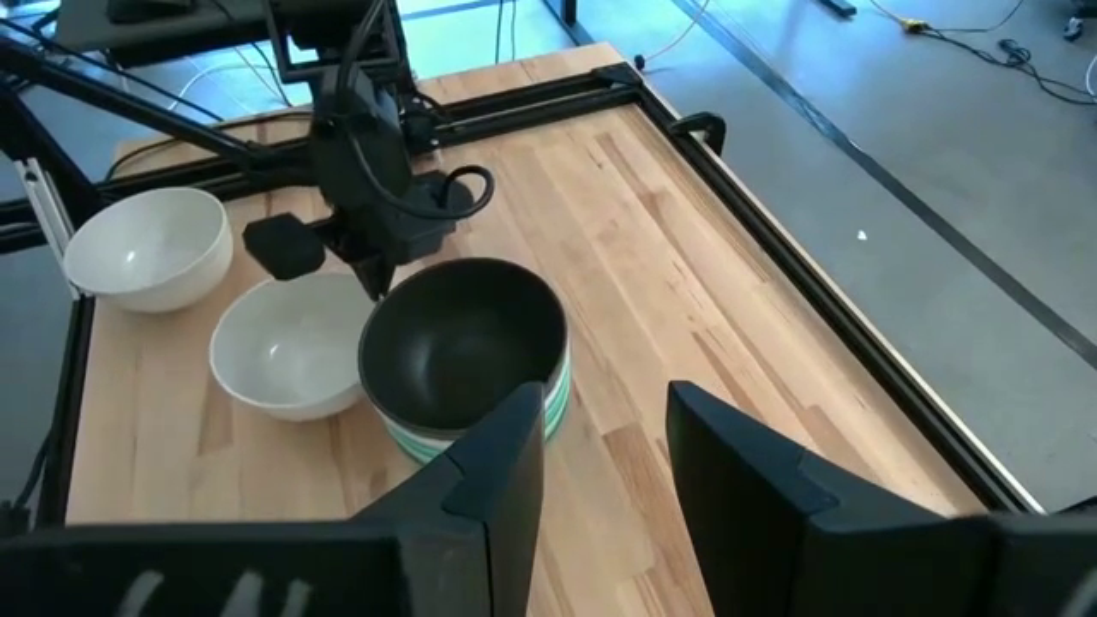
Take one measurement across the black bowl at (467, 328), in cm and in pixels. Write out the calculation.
Real size ≈ 15.0 cm
Opposite edges: (368, 391), (552, 292)
Apparent size = √((552 − 368)² + (391 − 292)²) = 209 px
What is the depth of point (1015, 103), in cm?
234.4
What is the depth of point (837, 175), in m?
2.085
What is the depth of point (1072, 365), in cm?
158.3
